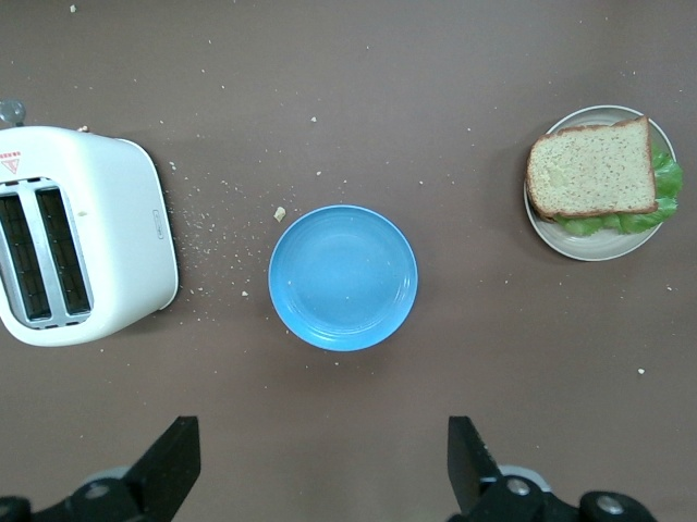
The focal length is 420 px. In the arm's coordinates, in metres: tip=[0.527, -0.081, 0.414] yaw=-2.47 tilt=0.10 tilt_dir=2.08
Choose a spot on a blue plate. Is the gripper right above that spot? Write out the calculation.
Blue plate: at (342, 271)
Going straight down, the gripper lands at: (349, 254)
Gap right in the image ~ -0.010 m
Gap up in the image ~ -0.024 m
Image right, in the arm's axes = (cos(yaw), sin(yaw)) = (cos(-2.47), sin(-2.47)) = (-0.783, -0.622)
Image up, in the arm's axes = (-sin(yaw), cos(yaw)) = (0.622, -0.783)
Move = gap right * image right + gap up * image up = -0.010 * (-0.783, -0.622) + (-0.024) * (0.622, -0.783) = (-0.007, 0.025) m
New position = tip + move = (0.527, -0.081) + (-0.007, 0.025) = (0.520, -0.056) m
Distance to move = sqrt((-0.007)**2 + 0.025**2) = 0.026 m
Lined up (within 0.02 m)? 0.026 >= 0.02, so no
